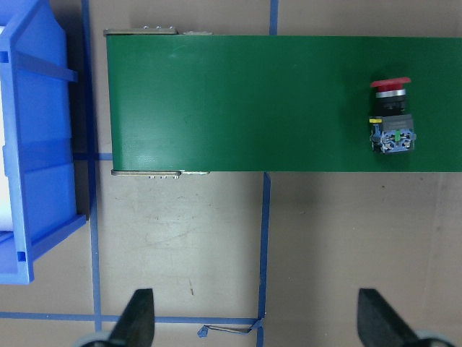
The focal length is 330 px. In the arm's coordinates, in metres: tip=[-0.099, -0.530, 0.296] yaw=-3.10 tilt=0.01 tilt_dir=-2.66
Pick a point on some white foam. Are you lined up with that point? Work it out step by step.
White foam: at (3, 224)
Spot straight below the gripper: (242, 192)
Offset right in the image ≈ -0.315 m
Offset up in the image ≈ -0.033 m
Image right, in the arm's axes = (cos(yaw), sin(yaw)) = (cos(-3.10), sin(-3.10)) = (-0.999, -0.042)
Image up, in the arm's axes = (-sin(yaw), cos(yaw)) = (0.042, -0.999)
Move = offset right × image right + offset up × image up = -0.315 × (-0.999, -0.042) + (-0.033) × (0.042, -0.999) = (0.313, 0.046) m
New position = tip + move = (-0.099, -0.530) + (0.313, 0.046) = (0.214, -0.484) m
Length of the move = √(0.313² + 0.046²) = 0.316 m
Lined up (within 0.02 m)? 0.316 ≥ 0.02, so no
